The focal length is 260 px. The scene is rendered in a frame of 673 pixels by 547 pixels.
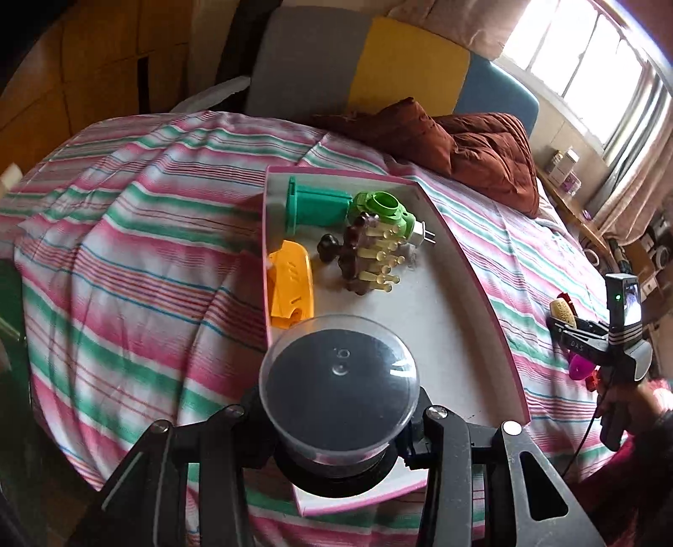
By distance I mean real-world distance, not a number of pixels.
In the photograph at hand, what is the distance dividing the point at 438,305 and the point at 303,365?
0.613ft

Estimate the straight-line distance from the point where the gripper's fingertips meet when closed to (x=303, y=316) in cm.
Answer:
4.6

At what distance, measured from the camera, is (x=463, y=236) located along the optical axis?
0.313 meters

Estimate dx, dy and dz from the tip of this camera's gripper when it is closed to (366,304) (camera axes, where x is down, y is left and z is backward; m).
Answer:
(-0.026, -0.027, -0.080)

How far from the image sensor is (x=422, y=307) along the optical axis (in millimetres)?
222

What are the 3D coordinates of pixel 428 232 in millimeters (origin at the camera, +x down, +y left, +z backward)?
(-66, -99, -255)

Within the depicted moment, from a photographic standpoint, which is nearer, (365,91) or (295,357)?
(295,357)

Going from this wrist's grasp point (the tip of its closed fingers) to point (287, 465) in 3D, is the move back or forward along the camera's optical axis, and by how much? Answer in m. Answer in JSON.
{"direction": "back", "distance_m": 0.050}

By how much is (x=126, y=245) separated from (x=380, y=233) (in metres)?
0.242

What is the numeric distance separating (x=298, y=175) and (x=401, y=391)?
0.834 ft

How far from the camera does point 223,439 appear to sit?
63 millimetres

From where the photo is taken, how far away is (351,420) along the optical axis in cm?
6.4

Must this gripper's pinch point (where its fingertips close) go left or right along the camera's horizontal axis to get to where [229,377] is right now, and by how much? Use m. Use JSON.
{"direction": "left", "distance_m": 0.069}

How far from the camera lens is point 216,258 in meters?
0.208

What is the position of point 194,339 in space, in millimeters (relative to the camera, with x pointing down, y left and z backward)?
(33, 101, -166)

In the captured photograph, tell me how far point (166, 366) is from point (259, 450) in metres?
0.124

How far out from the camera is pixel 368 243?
18.0cm

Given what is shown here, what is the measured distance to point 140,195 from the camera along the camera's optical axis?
0.230m

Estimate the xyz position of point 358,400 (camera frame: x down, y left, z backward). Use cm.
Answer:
(3.0, -0.7, -6.8)

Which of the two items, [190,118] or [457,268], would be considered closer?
[457,268]

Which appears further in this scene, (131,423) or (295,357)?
(131,423)

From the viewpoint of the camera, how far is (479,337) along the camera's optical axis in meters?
0.213

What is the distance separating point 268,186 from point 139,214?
15.3cm

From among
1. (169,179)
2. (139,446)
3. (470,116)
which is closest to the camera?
(139,446)

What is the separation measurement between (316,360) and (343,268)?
113 millimetres

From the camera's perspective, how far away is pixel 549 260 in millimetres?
389

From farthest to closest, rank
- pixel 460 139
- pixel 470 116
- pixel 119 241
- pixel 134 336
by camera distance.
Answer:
pixel 470 116 → pixel 460 139 → pixel 119 241 → pixel 134 336
